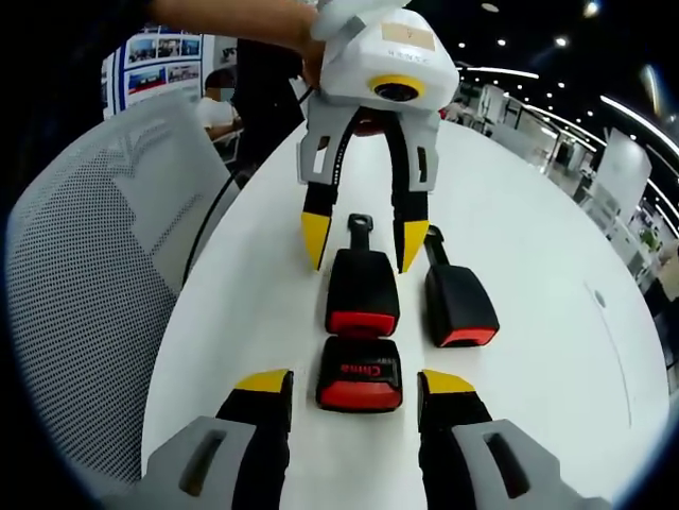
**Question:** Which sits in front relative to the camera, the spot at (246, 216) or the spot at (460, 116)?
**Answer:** the spot at (246, 216)

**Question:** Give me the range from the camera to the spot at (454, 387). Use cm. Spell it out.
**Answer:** eight centimetres

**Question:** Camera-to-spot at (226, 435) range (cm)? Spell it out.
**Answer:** five centimetres

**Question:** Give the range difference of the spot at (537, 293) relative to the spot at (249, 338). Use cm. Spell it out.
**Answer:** five centimetres

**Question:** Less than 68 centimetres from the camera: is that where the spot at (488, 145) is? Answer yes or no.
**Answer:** no

